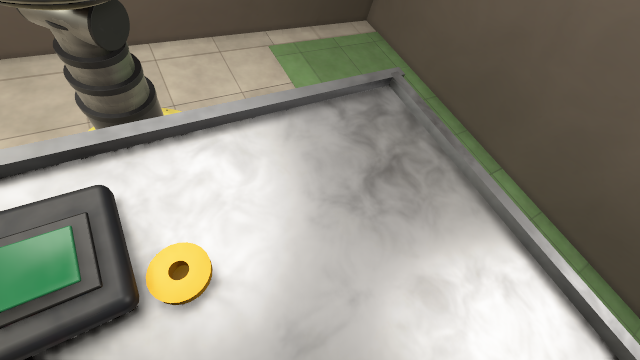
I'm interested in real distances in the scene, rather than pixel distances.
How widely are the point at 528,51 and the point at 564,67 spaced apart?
171mm

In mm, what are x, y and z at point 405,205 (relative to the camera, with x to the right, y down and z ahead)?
(115, 34, 375)

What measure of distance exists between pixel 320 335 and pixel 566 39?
1582 mm

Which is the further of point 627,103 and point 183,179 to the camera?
point 627,103

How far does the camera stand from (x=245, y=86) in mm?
1508

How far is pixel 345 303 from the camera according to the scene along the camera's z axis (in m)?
0.294

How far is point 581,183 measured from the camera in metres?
1.305

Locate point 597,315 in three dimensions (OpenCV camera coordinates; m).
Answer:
(0.331, 0.162, 0.332)

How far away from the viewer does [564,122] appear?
128.6 centimetres

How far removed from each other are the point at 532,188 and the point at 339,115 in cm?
154.4

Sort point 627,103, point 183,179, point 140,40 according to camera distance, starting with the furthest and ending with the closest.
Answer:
point 140,40 → point 627,103 → point 183,179

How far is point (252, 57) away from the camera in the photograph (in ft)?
5.381

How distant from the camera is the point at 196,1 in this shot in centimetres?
146.2

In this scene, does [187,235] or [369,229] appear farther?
[369,229]

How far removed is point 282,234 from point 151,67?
1528mm

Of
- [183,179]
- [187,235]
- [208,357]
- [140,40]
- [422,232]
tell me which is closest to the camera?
[208,357]

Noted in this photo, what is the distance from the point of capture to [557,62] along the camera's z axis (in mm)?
1238

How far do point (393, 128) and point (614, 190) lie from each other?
4.586ft

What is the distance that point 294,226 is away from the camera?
32.6cm

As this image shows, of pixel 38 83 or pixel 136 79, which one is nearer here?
pixel 136 79

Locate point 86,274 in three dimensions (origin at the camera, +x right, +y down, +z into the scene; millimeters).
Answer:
(-193, 78, 231)

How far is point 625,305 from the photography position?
1.302 meters

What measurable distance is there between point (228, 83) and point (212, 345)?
57.56 inches
